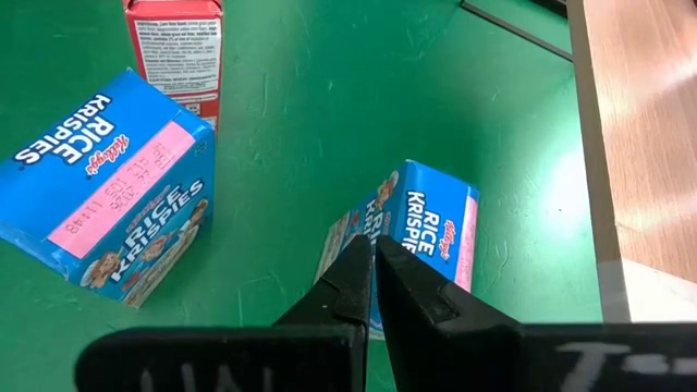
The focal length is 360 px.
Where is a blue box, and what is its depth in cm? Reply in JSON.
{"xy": [107, 181], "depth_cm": 11.8}
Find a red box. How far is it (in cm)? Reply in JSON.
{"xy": [175, 26], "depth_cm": 15.8}
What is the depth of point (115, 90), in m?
0.13
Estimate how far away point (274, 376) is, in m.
0.04
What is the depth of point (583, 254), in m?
0.35
